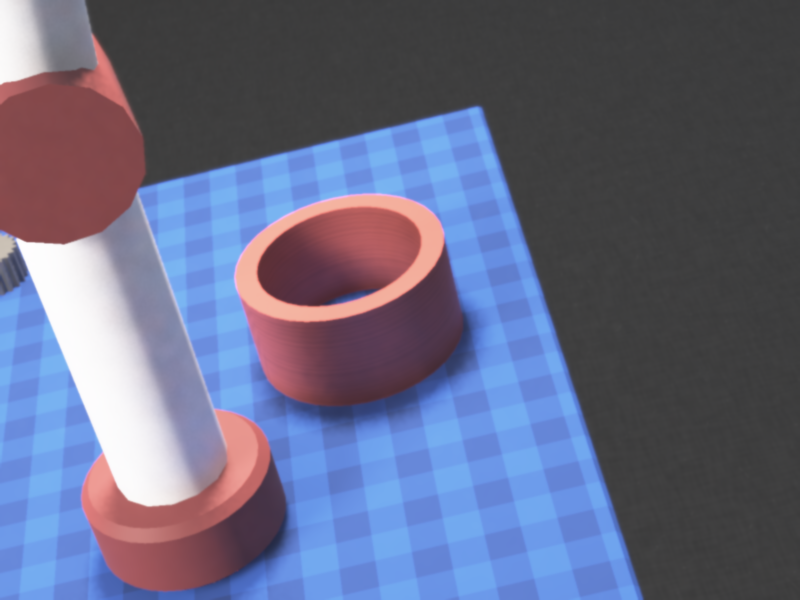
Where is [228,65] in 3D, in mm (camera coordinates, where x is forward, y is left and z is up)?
(2755, 277, 379)

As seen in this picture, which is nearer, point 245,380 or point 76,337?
point 76,337

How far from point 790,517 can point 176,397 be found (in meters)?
1.174

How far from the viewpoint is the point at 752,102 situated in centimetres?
234.1

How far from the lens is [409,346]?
29.28 inches

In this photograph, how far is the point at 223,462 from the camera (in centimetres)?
68.1

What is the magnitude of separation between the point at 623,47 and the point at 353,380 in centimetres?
187.3

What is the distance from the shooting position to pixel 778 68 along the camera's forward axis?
7.870ft

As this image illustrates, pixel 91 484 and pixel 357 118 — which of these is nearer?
pixel 91 484

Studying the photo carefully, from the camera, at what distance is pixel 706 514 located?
1.732 m

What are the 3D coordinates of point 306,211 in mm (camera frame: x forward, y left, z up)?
(798, 44, 41)

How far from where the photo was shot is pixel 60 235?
0.583 meters

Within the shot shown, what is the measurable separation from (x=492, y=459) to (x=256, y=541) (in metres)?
0.104

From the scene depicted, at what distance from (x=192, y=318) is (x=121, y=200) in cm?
25.3

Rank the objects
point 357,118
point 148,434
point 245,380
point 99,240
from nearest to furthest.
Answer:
point 99,240, point 148,434, point 245,380, point 357,118

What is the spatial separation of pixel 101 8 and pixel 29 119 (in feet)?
8.380

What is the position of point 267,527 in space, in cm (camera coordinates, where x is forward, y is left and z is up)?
(68.4, 5.3, -9.1)

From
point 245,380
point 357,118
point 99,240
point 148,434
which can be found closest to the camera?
point 99,240

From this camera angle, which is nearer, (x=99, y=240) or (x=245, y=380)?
(x=99, y=240)

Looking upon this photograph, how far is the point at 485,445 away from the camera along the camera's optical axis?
71.3 cm

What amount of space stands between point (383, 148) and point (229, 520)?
0.315 m

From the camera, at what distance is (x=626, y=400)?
1.898 m

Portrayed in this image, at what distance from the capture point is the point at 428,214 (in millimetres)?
775
